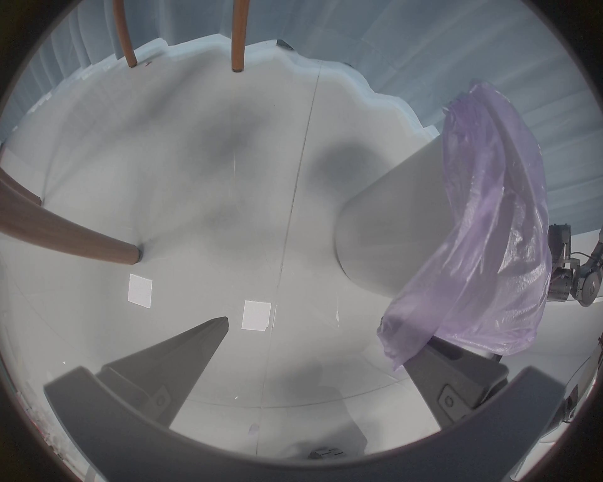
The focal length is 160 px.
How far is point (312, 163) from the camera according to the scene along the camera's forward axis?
0.265 m

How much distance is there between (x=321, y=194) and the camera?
0.265 m

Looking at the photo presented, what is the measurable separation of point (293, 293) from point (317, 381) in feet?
0.563

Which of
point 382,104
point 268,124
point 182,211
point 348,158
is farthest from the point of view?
point 382,104

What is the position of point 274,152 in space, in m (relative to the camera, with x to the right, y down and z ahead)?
(-0.044, -0.144, 0.243)

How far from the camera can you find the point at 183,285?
0.182 metres

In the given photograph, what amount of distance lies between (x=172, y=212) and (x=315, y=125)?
0.291 m

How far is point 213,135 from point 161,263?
8.10 inches

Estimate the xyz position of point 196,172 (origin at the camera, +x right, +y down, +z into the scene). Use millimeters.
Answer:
(-152, -99, 198)

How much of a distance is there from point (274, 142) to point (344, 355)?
390 millimetres

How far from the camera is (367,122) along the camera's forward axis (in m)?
0.326

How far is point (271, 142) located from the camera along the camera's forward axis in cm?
24.2

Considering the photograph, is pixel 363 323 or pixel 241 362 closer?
pixel 241 362

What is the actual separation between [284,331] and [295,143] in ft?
1.010

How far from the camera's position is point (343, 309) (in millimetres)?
258

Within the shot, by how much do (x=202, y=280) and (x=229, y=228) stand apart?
79 millimetres

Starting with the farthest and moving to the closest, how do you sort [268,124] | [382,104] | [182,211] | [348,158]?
[382,104]
[348,158]
[268,124]
[182,211]

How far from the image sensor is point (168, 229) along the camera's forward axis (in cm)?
18.0

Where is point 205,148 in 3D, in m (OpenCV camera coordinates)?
(-0.147, -0.142, 0.204)

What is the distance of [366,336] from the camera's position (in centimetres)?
26.8

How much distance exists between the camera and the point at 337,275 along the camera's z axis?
0.854 feet

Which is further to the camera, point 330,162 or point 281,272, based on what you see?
point 330,162

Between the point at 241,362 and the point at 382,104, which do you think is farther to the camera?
the point at 382,104
